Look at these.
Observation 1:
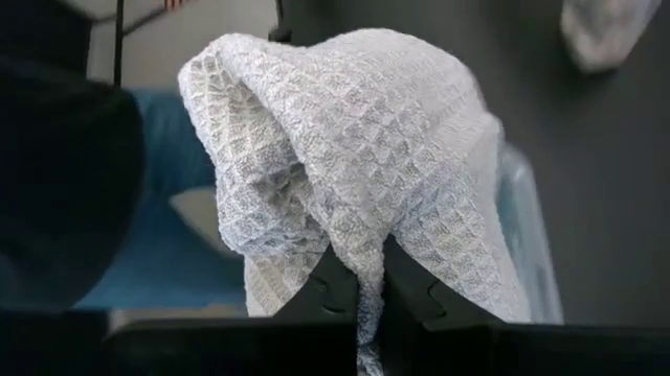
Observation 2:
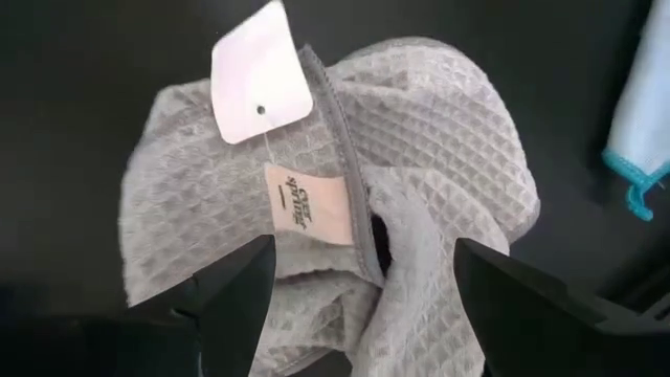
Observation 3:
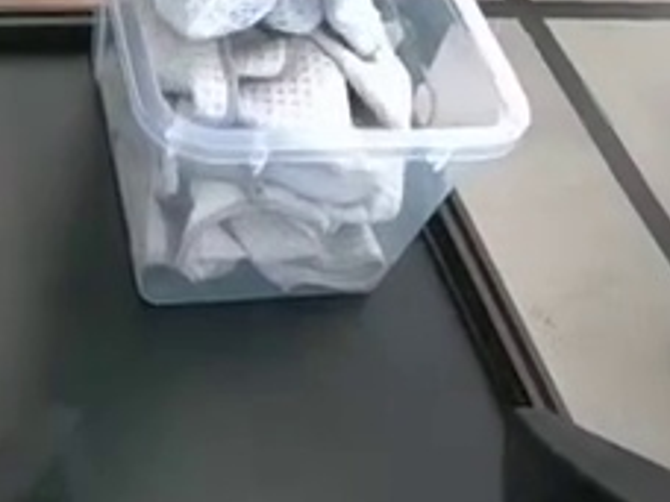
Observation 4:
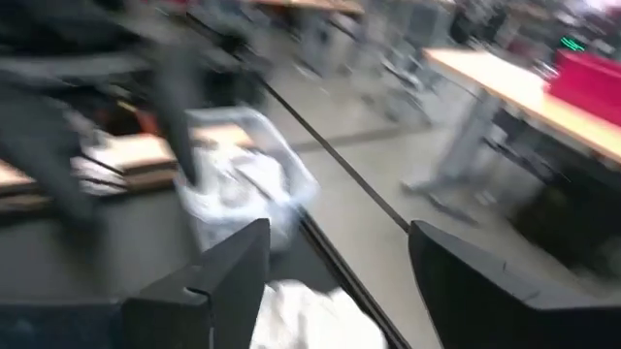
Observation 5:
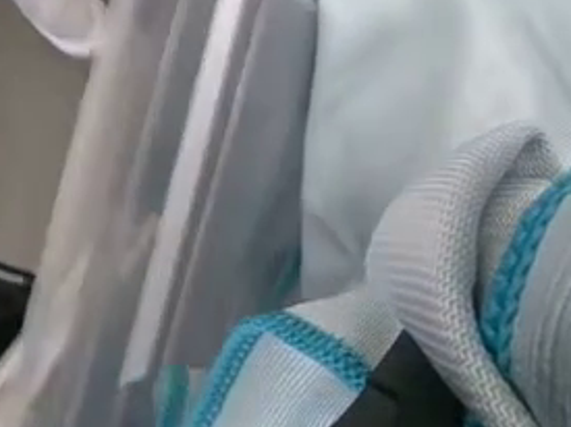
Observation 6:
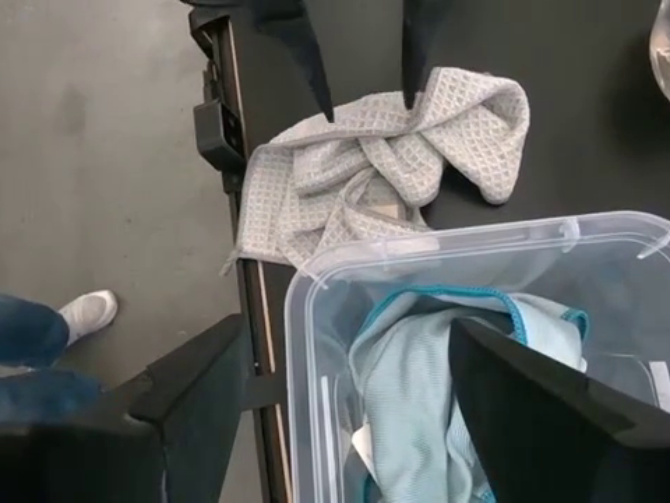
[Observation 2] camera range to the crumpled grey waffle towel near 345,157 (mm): 118
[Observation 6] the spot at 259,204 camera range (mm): 385
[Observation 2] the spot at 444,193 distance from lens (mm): 145
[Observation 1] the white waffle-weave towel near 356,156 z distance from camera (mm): 89
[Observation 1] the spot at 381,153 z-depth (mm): 94
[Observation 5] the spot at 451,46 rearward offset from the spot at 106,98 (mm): 55
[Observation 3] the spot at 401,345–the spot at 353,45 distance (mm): 175
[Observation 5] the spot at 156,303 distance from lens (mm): 165
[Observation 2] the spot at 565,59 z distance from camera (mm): 173
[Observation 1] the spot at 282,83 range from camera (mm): 92
